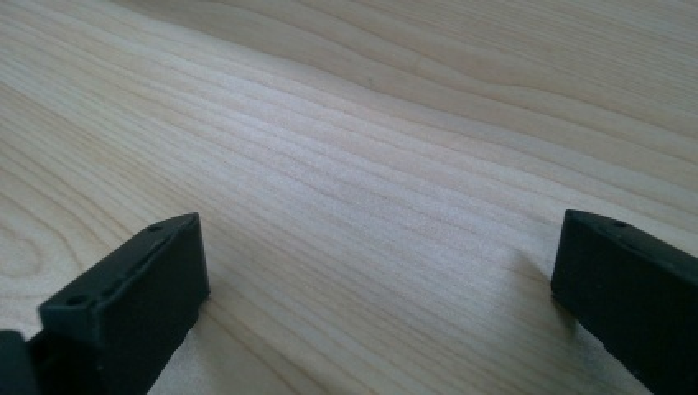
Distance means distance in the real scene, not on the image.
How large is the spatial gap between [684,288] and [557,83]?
0.097 metres

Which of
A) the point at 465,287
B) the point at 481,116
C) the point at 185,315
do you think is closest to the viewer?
the point at 185,315

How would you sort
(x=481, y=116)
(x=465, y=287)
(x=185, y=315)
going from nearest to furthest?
(x=185, y=315) → (x=465, y=287) → (x=481, y=116)

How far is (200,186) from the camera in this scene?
11.2 centimetres

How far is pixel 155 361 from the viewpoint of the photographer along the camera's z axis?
62 millimetres

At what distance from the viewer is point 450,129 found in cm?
12.2

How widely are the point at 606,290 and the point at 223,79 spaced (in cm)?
13.1

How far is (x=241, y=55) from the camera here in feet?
0.452

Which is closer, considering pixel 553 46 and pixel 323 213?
pixel 323 213

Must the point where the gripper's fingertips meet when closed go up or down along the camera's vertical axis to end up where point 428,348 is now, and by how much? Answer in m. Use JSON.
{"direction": "down", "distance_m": 0.032}

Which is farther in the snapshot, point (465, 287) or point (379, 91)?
point (379, 91)

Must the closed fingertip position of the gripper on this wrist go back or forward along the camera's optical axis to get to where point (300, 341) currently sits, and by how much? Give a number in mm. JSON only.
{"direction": "back", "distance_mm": 21}

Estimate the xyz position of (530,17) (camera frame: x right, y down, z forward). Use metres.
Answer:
(0.076, -0.074, 0.147)

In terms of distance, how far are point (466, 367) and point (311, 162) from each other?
0.239 ft

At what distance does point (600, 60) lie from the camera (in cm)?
13.6

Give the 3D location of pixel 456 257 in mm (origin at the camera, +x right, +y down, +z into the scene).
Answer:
(31, 17, 101)

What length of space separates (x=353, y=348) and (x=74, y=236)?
0.087 meters

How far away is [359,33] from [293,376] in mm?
124

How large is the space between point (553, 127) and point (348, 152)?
0.071 metres

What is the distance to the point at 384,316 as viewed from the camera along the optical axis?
94 mm

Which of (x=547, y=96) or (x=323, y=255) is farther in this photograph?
(x=547, y=96)

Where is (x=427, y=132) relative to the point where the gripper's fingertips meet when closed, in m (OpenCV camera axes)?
(0.018, -0.028, 0.009)

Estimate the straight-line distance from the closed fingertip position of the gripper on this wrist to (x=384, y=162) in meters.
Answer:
0.018

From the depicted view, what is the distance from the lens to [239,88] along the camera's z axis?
0.130 metres

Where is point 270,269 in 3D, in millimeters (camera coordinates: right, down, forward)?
(-22, 20, 100)

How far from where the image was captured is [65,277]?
99 millimetres

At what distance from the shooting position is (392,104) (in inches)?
4.97
